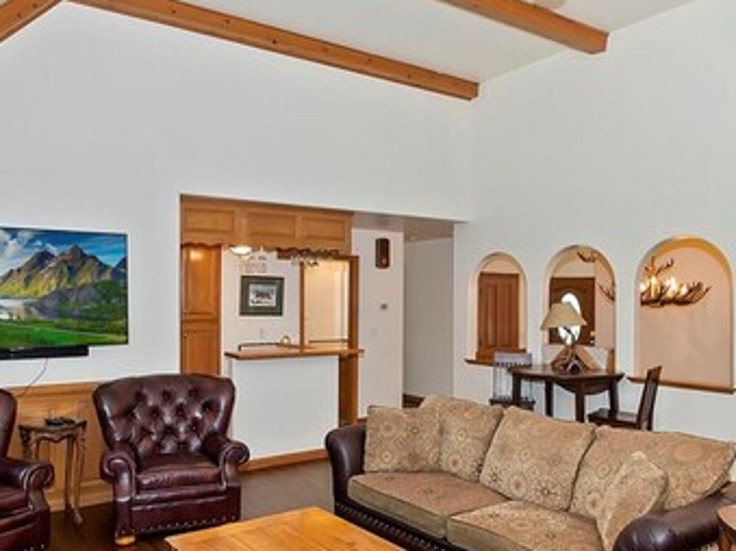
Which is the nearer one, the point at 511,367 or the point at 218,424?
the point at 218,424

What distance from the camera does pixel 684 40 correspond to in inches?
208

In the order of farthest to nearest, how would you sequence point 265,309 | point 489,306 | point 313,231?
point 489,306
point 265,309
point 313,231

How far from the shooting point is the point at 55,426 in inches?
166

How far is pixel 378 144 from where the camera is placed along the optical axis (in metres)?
6.34

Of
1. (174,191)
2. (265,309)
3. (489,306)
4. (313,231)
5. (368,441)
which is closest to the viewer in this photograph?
(368,441)

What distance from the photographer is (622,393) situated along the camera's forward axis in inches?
220

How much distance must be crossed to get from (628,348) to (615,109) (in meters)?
2.08

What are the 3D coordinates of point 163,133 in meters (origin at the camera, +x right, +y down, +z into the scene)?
(-1.66, -1.14, 5.13)

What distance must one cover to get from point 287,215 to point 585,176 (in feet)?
9.00

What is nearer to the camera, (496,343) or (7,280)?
(7,280)

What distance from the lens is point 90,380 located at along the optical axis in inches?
186

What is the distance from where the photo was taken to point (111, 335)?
4786mm

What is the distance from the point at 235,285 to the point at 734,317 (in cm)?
474

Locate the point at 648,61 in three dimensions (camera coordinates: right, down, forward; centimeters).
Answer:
(233, -177, 553)

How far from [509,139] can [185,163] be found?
10.8 feet

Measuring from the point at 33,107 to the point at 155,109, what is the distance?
898 millimetres

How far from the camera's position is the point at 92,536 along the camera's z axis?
4082 millimetres

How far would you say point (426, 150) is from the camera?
22.0 ft

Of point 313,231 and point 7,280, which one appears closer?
point 7,280

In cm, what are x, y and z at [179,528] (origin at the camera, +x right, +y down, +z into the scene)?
(-126, 169, 410)

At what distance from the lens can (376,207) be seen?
6320mm

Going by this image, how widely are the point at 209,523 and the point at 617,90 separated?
4875 mm
